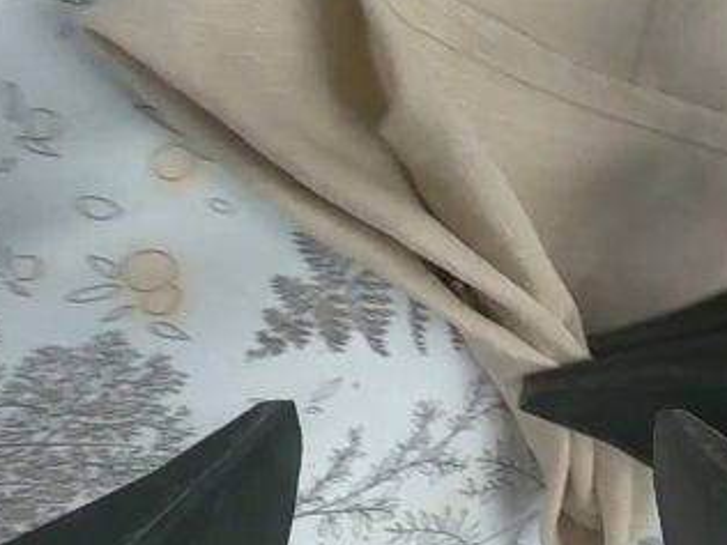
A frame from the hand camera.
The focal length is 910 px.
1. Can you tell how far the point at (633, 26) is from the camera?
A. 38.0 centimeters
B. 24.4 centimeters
B
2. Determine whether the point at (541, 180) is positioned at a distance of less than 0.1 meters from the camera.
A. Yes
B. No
B
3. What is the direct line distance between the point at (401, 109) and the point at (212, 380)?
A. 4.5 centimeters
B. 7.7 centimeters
B
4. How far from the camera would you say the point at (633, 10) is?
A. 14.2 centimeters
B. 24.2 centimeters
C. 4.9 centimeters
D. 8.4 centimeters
B
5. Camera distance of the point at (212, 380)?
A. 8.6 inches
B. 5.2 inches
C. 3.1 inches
A
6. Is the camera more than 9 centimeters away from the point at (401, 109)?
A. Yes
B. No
A
